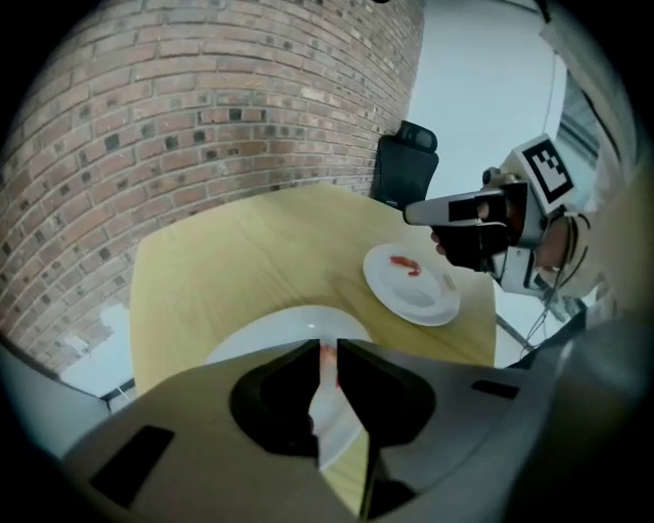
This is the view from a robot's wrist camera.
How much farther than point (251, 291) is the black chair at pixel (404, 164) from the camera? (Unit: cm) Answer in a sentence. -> The depth offset of the black chair at pixel (404, 164) relative to point (251, 291) is 77.0 cm.
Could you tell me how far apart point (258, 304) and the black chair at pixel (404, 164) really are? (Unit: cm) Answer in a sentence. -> The estimated distance from the black chair at pixel (404, 164) to point (258, 304) is 125.9 cm.
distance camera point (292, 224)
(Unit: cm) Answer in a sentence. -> Along the camera's viewing axis, point (292, 224) is 29.5 cm out.
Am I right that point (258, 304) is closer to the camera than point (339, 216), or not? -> yes
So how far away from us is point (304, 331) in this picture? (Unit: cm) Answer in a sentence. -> The distance between the lens and point (304, 331) is 13.9 cm.
